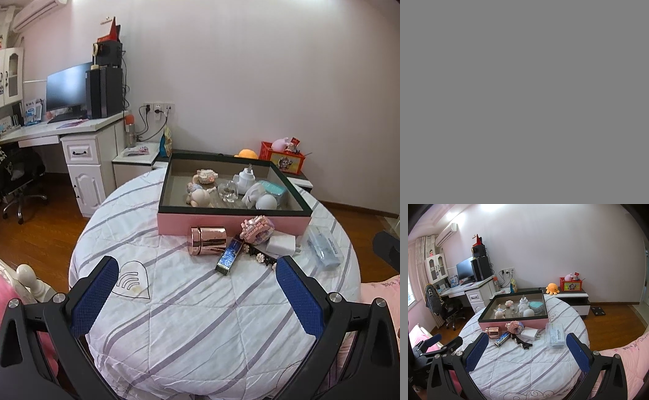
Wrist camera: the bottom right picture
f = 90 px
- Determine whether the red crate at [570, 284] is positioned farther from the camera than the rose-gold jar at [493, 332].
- yep
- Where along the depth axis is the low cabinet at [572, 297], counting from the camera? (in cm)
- about 115.7 cm
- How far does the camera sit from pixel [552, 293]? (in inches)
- about 49.1 in
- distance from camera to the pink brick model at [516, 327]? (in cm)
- about 30.5 cm
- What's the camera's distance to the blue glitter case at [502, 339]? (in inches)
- about 11.8 in
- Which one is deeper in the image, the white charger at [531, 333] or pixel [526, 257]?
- pixel [526, 257]
